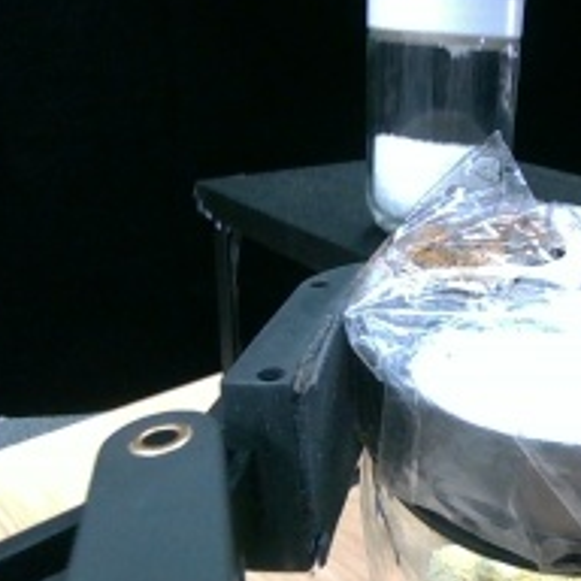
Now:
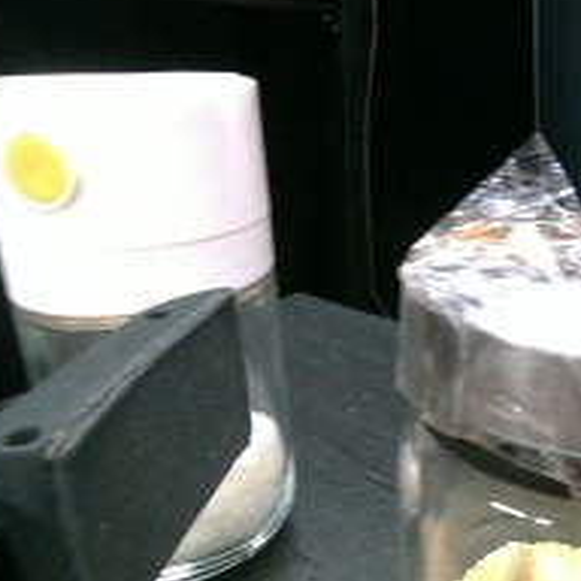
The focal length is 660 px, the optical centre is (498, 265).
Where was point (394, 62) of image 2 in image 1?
hidden
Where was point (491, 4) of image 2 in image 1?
out of view
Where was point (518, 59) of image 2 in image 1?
out of view
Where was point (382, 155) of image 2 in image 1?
hidden
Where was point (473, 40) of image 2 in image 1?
out of view
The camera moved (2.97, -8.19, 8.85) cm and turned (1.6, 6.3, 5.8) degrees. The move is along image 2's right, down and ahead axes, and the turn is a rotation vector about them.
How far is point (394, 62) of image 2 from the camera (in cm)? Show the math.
Match in image 1: hidden, so can't triangulate
Depth ≈ 140.6 cm
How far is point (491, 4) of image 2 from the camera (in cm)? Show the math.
Match in image 1: out of view, so can't triangulate
Depth ≈ 127.7 cm
